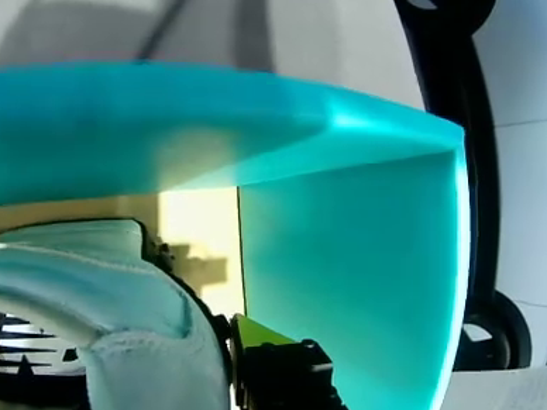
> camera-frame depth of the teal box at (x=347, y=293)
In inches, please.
The camera is 4.3 in from the teal box at (x=347, y=293).
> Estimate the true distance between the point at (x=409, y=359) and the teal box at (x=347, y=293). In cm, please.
Estimated: 3.6 cm.
